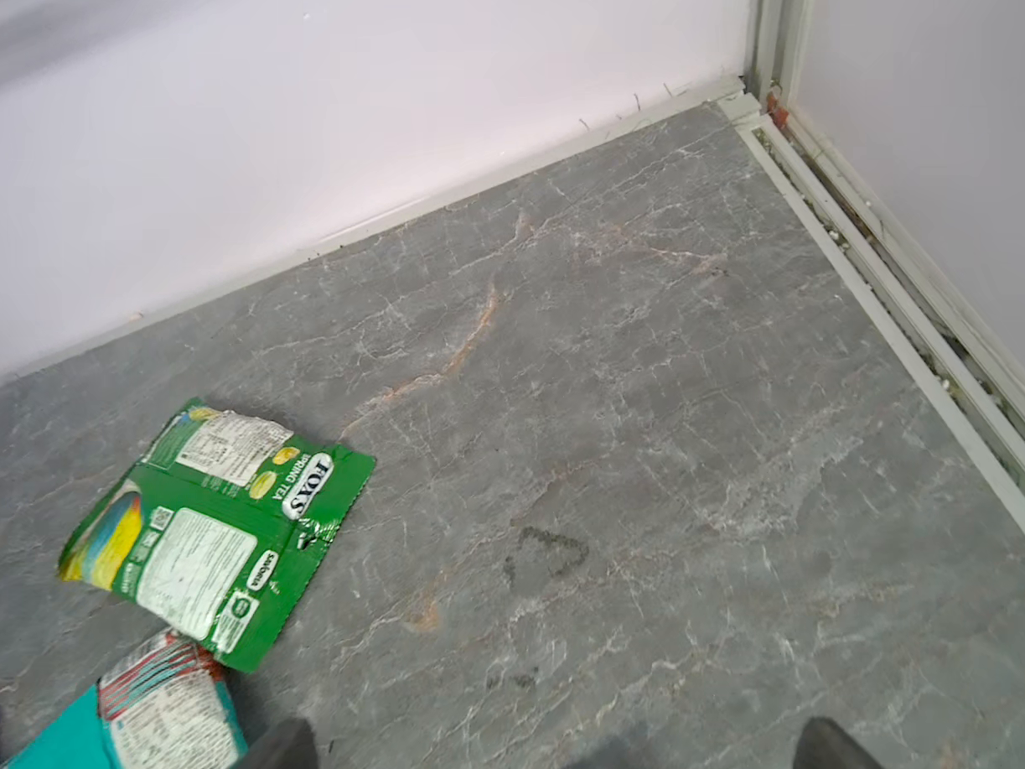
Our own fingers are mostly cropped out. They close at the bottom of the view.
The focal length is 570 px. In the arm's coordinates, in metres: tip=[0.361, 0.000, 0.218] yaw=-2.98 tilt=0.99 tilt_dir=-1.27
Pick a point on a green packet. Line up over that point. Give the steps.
Green packet: pixel (206, 537)
Where the gripper would land: (638, 762)
Offset right in the image ≈ -0.242 m
Offset up in the image ≈ 0.110 m
Image right, in the arm's axes = (cos(yaw), sin(yaw)) = (cos(-2.98), sin(-2.98)) = (-0.987, -0.161)
Image up, in the arm's axes = (-sin(yaw), cos(yaw)) = (0.161, -0.987)
Move = offset right × image right + offset up × image up = -0.242 × (-0.987, -0.161) + 0.110 × (0.161, -0.987) = (0.257, -0.070) m
Goal = tip + move = (0.361, 0.000) + (0.257, -0.070) = (0.618, -0.070) m
Length of the move = √(0.257² + (-0.070)²) = 0.266 m
Lined up already (within 0.02 m)? 0.266 ≥ 0.02, so no
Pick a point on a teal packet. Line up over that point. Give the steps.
Teal packet: pixel (139, 746)
Where the gripper would land: (638, 762)
Offset right in the image ≈ -0.248 m
Offset up in the image ≈ 0.008 m
Image right, in the arm's axes = (cos(yaw), sin(yaw)) = (cos(-2.98), sin(-2.98)) = (-0.987, -0.161)
Image up, in the arm's axes = (-sin(yaw), cos(yaw)) = (0.161, -0.987)
Move = offset right × image right + offset up × image up = -0.248 × (-0.987, -0.161) + 0.008 × (0.161, -0.987) = (0.246, 0.032) m
Goal = tip + move = (0.361, 0.000) + (0.246, 0.032) = (0.607, 0.032) m
Length of the move = √(0.246² + 0.032²) = 0.248 m
Lined up already (within 0.02 m)? 0.248 ≥ 0.02, so no
